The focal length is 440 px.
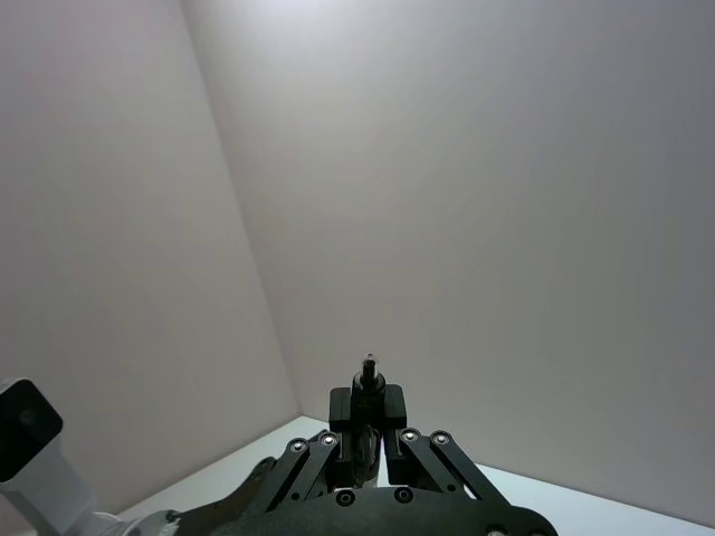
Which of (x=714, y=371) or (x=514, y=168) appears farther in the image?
(x=514, y=168)

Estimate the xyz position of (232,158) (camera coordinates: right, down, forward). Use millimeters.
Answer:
(-260, -235, 934)

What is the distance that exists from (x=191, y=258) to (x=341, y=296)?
0.963 ft

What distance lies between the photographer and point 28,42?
2.203 feet

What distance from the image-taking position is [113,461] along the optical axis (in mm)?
741

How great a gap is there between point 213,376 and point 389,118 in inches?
22.84

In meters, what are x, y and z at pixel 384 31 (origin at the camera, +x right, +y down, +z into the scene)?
(0.038, -0.301, 0.556)

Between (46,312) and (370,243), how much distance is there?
0.517 metres

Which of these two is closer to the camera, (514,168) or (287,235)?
(514,168)

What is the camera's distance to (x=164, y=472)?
2.598 feet

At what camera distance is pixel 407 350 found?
710mm

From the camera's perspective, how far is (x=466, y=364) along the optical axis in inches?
24.81

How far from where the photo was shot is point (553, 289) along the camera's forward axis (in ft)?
1.630

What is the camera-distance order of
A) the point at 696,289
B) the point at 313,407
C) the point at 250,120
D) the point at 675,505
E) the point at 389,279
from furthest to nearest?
1. the point at 313,407
2. the point at 250,120
3. the point at 389,279
4. the point at 675,505
5. the point at 696,289

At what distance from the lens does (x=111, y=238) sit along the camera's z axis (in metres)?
0.740

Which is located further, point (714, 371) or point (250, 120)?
point (250, 120)

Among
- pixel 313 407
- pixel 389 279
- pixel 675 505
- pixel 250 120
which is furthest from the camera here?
pixel 313 407

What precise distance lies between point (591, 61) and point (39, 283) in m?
0.787

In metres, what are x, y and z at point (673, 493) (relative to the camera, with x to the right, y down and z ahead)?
(0.333, 0.235, 0.457)

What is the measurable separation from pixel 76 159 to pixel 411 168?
0.542m

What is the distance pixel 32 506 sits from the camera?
0.848 ft

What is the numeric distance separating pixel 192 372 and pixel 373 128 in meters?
0.553

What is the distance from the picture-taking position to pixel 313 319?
2.896ft
